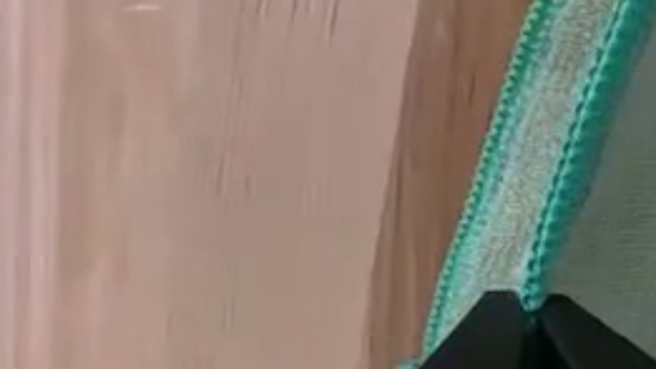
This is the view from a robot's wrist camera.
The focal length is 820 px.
(1) What's the distance to the point at 169,119 from the camera position?
Solution: 169 mm
(2) depth of the point at 345,347
Solution: 165 mm
(3) Could you figure out which of the point at 51,31 and the point at 574,249 is farther away?
Solution: The point at 51,31
(4) Let me check the distance from the point at 51,31 to the point at 345,347.
Solution: 86 mm
